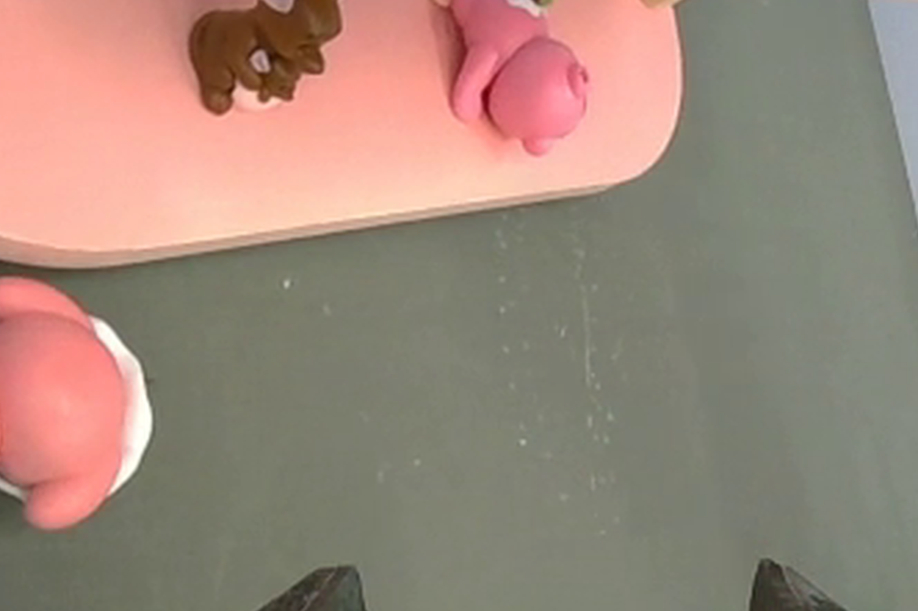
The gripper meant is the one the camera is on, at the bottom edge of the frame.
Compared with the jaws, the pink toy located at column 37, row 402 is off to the left.
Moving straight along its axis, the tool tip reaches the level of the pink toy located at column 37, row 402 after 8.1 centimeters.
